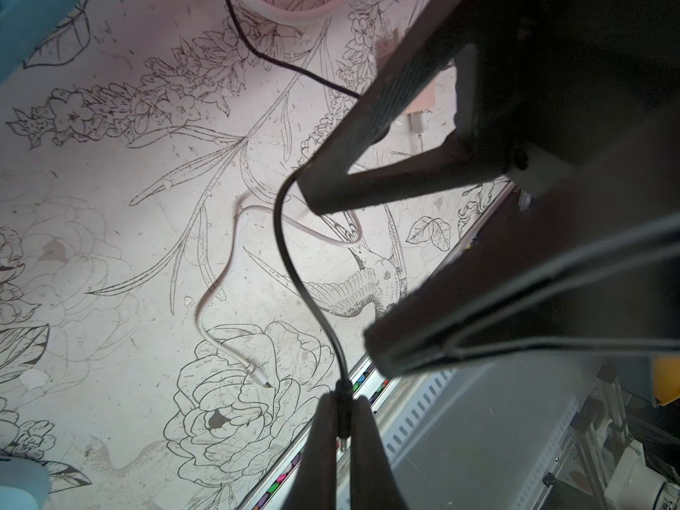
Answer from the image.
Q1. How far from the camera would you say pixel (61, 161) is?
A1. Around 16.1 centimeters.

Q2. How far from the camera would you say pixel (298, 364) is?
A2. Around 25.4 centimeters.

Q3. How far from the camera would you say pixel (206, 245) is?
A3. Around 20.3 centimeters.

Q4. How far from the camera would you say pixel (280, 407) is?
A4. Around 25.3 centimeters.

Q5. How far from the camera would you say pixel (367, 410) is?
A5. Around 8.5 centimeters.

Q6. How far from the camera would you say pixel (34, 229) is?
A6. Around 16.0 centimeters.

